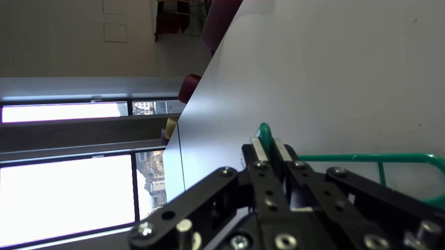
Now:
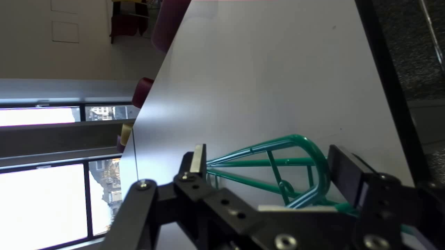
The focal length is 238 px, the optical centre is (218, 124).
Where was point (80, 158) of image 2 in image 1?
[129, 150]
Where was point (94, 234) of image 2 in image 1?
[140, 218]
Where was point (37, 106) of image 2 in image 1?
[92, 101]
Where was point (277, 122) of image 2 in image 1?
[340, 118]
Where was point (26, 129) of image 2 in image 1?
[83, 122]
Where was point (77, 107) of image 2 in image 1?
[125, 102]
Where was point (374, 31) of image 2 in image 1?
out of view
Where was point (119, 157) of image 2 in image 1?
[163, 149]
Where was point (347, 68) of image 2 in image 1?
[427, 63]
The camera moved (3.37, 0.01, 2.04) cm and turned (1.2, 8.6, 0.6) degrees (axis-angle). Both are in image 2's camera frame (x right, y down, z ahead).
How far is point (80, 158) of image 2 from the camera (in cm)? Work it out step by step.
Same point in image 1: (129, 150)
Lens distortion: small
Without the rotation = (129, 150) rotated by (-1.2, -8.6, -0.6) degrees = (86, 158)
Parallax in x = 86 - 80 = 6 px, too small to triangulate
Estimated depth: about 299.8 cm
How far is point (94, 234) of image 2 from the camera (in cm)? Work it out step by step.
Same point in image 1: (140, 218)
Lens distortion: small
Without the rotation = (140, 218) rotated by (-1.2, -8.6, -0.6) degrees = (98, 231)
Parallax in x = 98 - 94 = 4 px, too small to triangulate
Estimated depth: about 310.2 cm
